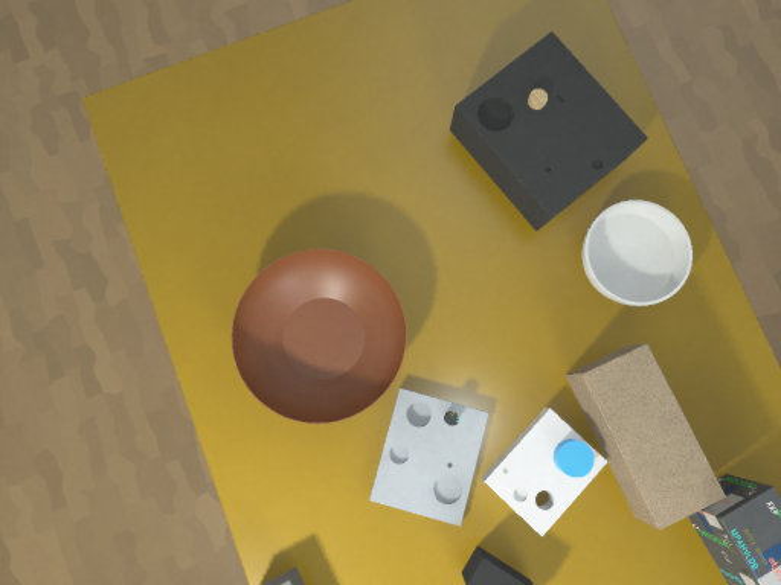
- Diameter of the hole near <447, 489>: 34 mm
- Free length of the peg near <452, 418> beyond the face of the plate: 21 mm
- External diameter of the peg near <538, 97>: 22 mm
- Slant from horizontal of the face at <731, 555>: 90 degrees
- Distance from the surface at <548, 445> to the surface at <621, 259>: 257 mm
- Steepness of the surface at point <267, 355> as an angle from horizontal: 35 degrees
